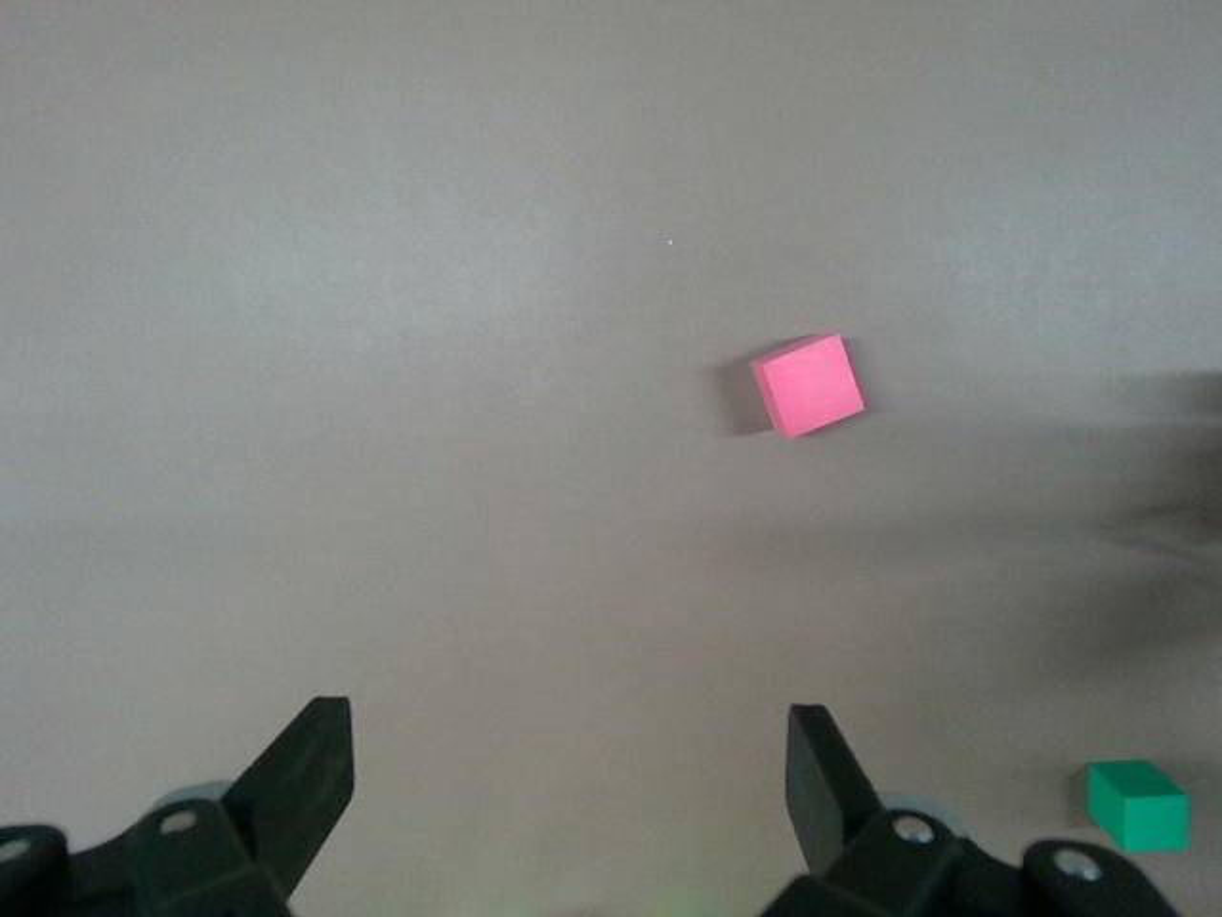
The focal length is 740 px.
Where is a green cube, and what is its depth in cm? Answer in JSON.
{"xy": [1140, 805], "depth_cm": 59.9}
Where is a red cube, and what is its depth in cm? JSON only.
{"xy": [806, 384], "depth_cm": 53.7}
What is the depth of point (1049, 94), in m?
0.552
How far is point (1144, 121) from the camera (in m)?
0.552
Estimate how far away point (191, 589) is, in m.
0.647
